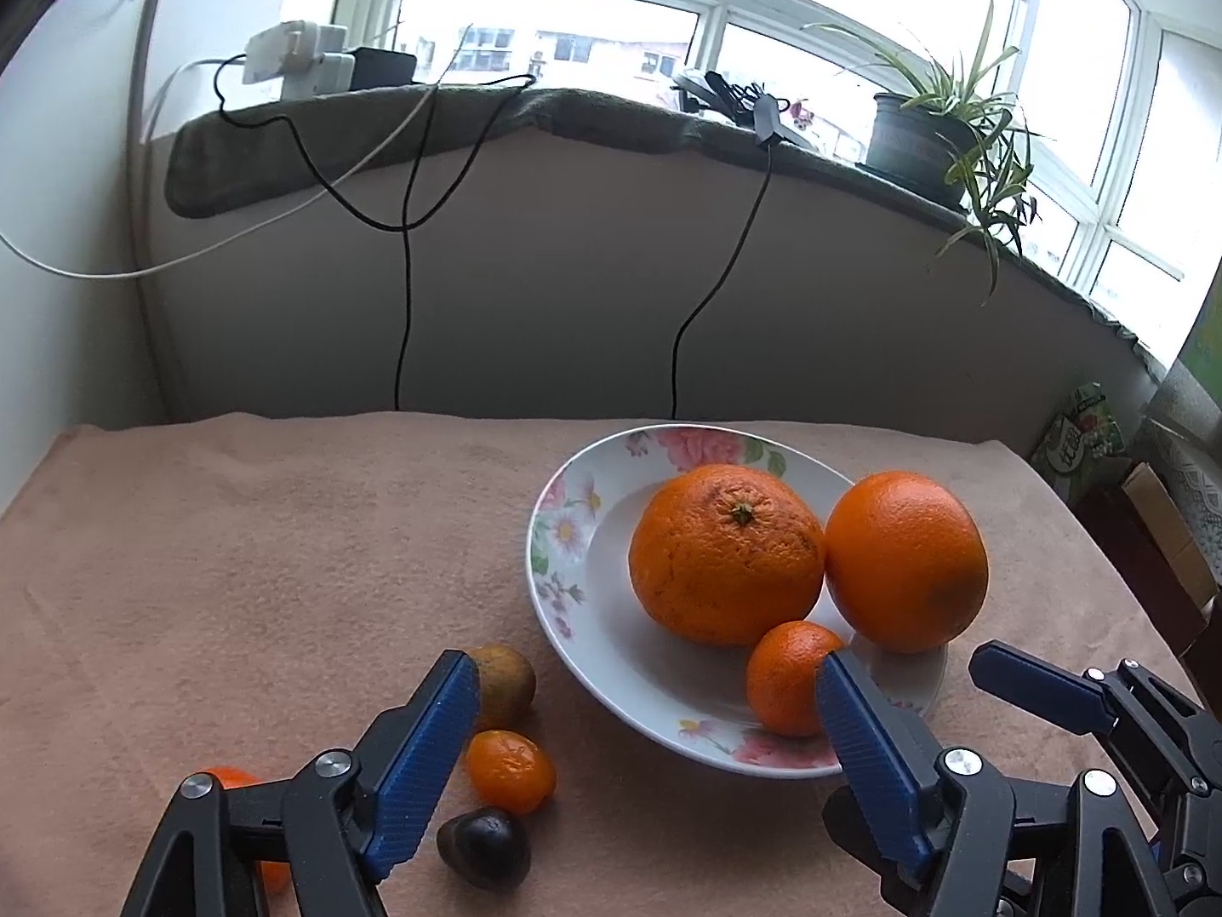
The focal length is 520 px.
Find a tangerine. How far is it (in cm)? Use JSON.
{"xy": [726, 547], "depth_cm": 16.8}
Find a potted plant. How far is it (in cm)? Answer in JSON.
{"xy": [934, 125], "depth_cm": 37.2}
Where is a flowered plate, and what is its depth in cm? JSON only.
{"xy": [674, 690], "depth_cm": 17.4}
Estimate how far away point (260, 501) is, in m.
0.204
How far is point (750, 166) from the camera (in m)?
0.346
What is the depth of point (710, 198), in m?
0.359
